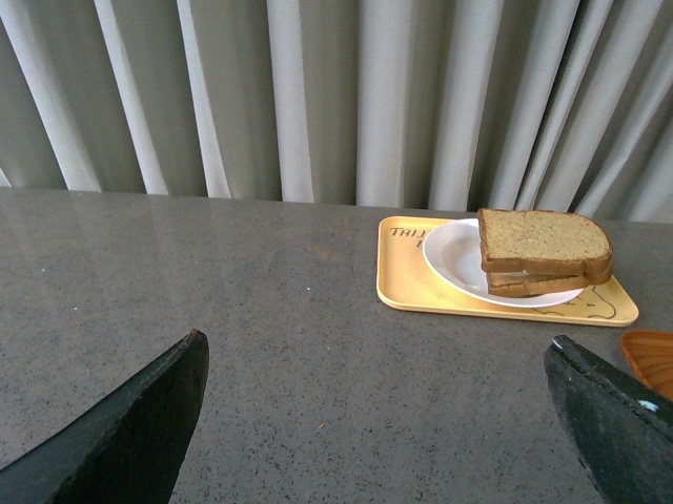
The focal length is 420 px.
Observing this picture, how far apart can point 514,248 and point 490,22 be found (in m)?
0.294

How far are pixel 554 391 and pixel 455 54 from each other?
1.926 ft

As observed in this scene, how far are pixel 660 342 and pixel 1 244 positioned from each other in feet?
2.871

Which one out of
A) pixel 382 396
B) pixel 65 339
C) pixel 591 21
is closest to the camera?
pixel 382 396

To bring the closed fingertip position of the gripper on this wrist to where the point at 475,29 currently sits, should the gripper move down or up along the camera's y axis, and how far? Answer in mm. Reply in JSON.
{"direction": "up", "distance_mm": 320}

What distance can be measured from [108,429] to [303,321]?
1.352ft

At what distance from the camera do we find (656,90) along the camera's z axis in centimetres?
57.0

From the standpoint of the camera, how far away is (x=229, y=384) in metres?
0.396

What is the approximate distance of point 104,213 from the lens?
70.8cm

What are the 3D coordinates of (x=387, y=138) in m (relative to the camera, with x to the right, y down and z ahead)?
(0.079, -0.185, 0.646)

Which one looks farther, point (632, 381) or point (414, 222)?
point (414, 222)

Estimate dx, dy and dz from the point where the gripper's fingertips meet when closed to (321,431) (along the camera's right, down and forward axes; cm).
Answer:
(-2.2, 12.5, 25.3)

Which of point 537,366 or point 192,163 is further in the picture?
point 192,163

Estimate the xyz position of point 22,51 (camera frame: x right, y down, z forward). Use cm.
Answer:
(-46.6, -30.6, 61.8)

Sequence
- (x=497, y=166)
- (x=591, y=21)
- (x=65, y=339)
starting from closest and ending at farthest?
1. (x=65, y=339)
2. (x=591, y=21)
3. (x=497, y=166)

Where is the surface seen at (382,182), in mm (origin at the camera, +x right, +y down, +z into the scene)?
(76, -126, 697)

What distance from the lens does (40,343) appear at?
44.5 cm

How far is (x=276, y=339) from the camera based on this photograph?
1.478 feet

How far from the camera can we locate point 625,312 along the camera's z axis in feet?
1.595

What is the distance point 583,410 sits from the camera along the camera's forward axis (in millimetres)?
86

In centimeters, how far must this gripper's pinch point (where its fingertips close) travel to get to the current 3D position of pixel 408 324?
38.0

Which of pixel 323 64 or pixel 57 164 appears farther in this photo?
pixel 57 164

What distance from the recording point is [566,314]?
487 mm

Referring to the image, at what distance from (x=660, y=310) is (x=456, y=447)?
0.345 meters

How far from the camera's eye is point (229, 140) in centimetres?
68.3

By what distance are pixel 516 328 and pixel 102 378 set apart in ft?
1.429

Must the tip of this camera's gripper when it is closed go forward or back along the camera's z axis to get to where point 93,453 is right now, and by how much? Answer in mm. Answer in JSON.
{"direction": "back", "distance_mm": 40}
